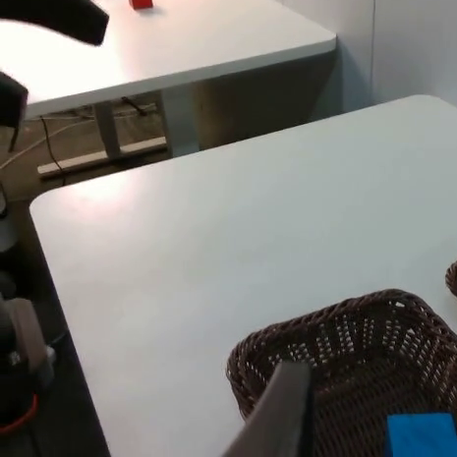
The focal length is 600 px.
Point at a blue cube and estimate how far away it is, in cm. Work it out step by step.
Position in the image: (427, 434)
Endpoints: (386, 434), (456, 434)
Size in the image = 456 - 386 = 70 px
Actual size ≈ 5.1 cm
Depth = focal length · actual size / size in the image = 600 · 5.1 / 70 = 43.7 cm
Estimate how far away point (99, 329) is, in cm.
61.3
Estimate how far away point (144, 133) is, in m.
2.533
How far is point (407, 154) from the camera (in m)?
0.898
